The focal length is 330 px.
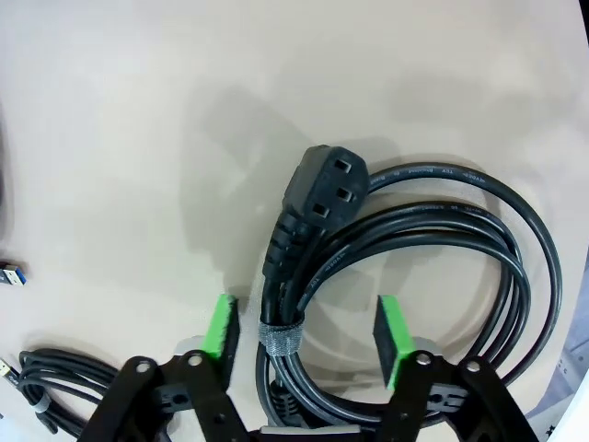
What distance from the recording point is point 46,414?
19.3cm

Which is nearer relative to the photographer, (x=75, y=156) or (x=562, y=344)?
(x=75, y=156)

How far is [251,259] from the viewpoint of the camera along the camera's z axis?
0.14 m

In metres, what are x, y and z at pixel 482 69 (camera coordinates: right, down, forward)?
(0.074, -0.063, 0.107)

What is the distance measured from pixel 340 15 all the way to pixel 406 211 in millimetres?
80

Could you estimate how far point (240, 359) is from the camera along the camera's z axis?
6.80 inches

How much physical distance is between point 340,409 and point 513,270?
11.1 cm

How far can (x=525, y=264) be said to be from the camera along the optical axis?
149mm

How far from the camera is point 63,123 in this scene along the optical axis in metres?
0.11

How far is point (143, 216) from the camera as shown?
133 millimetres

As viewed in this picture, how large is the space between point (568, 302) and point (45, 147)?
31.2cm

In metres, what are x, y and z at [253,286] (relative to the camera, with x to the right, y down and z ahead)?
(-0.019, 0.027, 0.150)

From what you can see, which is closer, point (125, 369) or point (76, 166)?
point (125, 369)

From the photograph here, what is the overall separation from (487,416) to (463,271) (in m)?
0.09

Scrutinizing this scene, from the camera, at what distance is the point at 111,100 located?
111mm

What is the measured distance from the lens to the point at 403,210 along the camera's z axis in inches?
5.13

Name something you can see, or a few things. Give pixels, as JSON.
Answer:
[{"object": "power cable coil", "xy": [433, 221]}]

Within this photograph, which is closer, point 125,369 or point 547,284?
point 125,369
